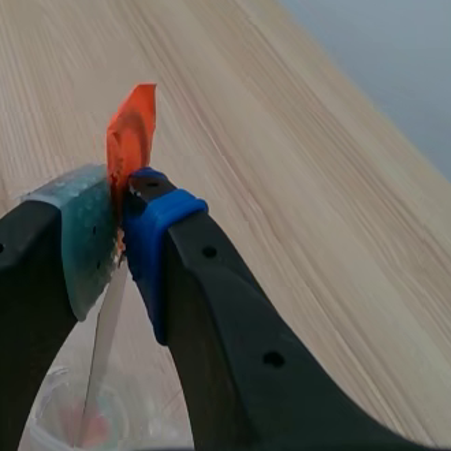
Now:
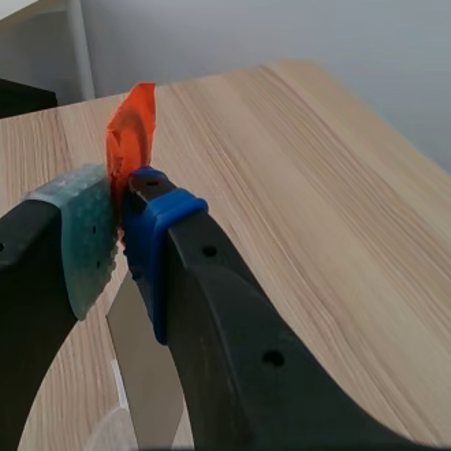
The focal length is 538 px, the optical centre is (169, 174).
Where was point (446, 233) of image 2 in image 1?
[369, 149]
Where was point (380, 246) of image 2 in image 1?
[308, 150]
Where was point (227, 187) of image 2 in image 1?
[147, 59]
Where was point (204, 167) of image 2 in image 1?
[121, 32]
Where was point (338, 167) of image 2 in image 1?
[265, 66]
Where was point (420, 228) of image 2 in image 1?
[345, 141]
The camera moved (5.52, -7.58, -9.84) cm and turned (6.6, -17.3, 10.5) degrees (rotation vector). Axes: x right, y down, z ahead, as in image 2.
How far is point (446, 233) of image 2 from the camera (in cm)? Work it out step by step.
Same point in image 1: (369, 149)
Lens distortion: small
Without the rotation = (369, 149) rotated by (-6.6, 17.3, -10.5) degrees = (579, 153)
Disparity in x = 579 - 446 = 133 px
Pixels from centre = 579 - 169 = 410 px
Depth = (focal length * move right - pixels from centre * move ahead) / disparity = (538 * 5.52 - 410 * (-9.84)) / 133 = (2969.76 - (-4034.4)) / 133 = 7004.16 / 133 = 52.7 cm
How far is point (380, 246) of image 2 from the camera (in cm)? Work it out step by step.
Same point in image 1: (308, 150)
Lens distortion: small
Without the rotation = (308, 150) rotated by (-6.6, 17.3, -10.5) degrees = (499, 168)
Disparity in x = 499 - 380 = 119 px
Pixels from centre = 499 - 169 = 330 px
Depth = (focal length * move right - pixels from centre * move ahead) / disparity = (538 * 5.52 - 330 * (-9.84)) / 119 = (2969.76 - (-3247.2)) / 119 = 6216.96 / 119 = 52.2 cm
